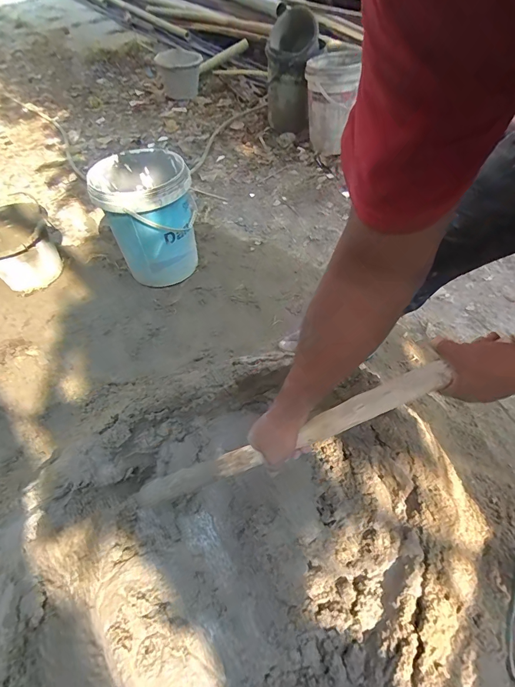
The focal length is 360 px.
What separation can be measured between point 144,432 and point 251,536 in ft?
1.04

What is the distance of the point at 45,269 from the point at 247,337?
86.6cm

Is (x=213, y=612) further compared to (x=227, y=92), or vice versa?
(x=227, y=92)

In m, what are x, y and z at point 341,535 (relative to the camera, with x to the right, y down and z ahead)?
(0.160, 0.363, 0.679)

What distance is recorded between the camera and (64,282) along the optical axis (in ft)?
4.81

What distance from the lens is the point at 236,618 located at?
65.9 cm

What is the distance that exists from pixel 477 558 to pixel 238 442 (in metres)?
0.56

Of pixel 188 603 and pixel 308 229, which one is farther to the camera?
pixel 308 229

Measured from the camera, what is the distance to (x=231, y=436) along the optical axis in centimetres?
81.8

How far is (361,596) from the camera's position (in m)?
0.64

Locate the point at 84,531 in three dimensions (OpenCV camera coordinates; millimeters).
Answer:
(-349, 378, 723)

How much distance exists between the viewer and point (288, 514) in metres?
0.70

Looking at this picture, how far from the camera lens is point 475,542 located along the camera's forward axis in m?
0.75

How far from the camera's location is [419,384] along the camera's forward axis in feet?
1.54

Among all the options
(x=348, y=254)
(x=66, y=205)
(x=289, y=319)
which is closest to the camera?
(x=348, y=254)

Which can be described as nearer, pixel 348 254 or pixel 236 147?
pixel 348 254

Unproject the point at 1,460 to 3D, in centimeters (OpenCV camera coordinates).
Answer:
(-72.8, 33.3, 102.0)

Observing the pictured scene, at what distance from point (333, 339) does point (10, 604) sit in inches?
28.18

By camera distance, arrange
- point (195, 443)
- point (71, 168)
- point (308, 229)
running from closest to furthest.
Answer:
1. point (195, 443)
2. point (308, 229)
3. point (71, 168)

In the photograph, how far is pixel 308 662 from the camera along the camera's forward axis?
608mm

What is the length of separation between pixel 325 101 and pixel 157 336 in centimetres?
137.0

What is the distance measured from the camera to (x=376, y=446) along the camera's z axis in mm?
778

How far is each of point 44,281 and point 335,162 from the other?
1481mm
